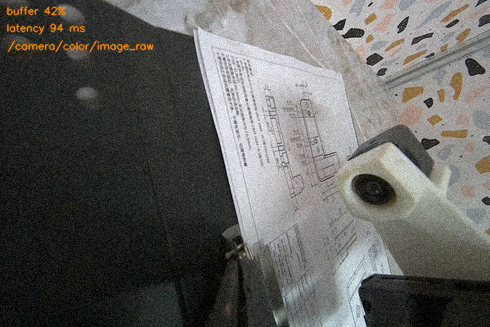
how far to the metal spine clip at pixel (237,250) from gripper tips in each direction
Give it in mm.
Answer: Left 2mm, then up 9mm, then forward 5mm
